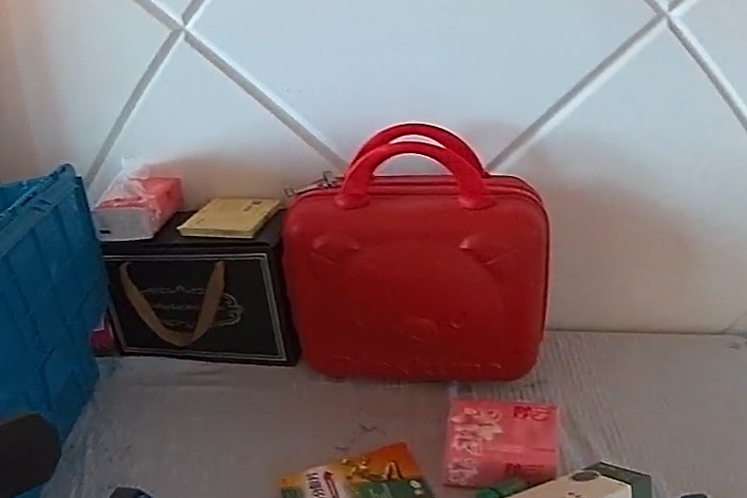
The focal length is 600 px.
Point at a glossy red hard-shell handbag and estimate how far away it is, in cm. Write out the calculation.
Pixel: (408, 275)
Edge pixels: (283, 252), (548, 252)
Apparent size = 548 - 283 = 265 px
Real size: about 28.9 cm
Distance from the camera = focal length * real size / apparent size = 600 * 28.9 / 265 = 65.4 cm
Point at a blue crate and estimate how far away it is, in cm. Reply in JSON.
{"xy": [0, 275], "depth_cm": 48.4}
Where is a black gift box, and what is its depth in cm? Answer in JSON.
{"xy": [186, 298], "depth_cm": 74.2}
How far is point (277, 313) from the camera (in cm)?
74.6
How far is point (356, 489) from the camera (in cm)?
58.7
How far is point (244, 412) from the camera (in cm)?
71.9
